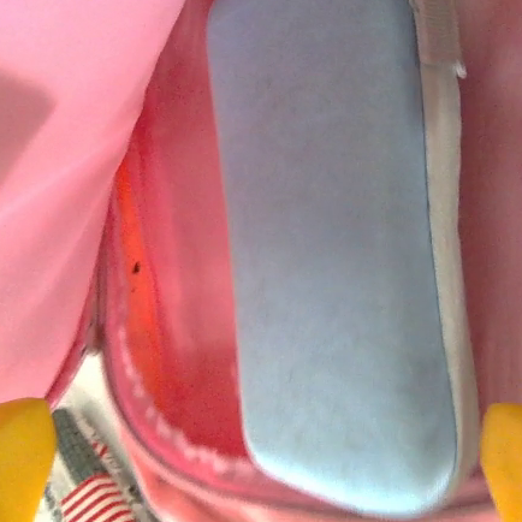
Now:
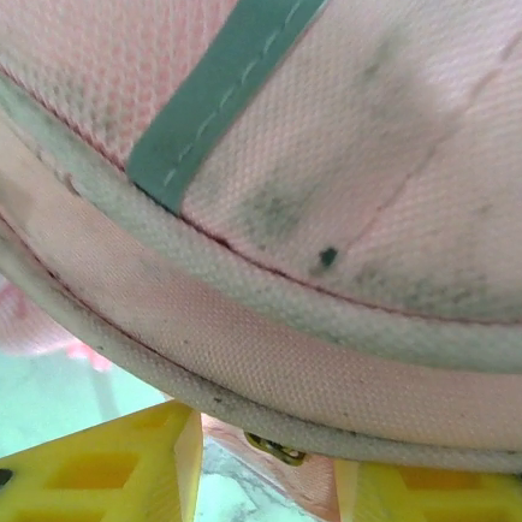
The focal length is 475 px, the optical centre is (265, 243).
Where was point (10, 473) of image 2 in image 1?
on the gripper
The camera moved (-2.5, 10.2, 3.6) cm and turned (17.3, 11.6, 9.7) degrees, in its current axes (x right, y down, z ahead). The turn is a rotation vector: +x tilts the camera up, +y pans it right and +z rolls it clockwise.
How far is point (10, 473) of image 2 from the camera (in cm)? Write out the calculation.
In image 1: it moves with the camera, so can't triangulate
Depth by eye ≈ 6.3 cm
